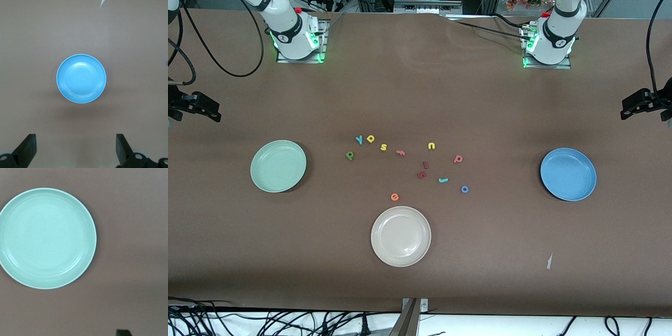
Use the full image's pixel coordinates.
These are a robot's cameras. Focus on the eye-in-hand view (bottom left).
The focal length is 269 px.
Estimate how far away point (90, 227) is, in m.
0.514
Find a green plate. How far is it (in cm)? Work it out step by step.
Position in the image: (43, 238)
Edge pixels: (45, 188), (45, 289)
Apparent span = 289 − 188 = 101 px
Physical span ≈ 19.8 cm
Depth = focal length × physical span / apparent span = 269 × 19.8 / 101 = 52.7 cm
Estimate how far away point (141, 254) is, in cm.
54.2
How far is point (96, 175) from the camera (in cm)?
51.5
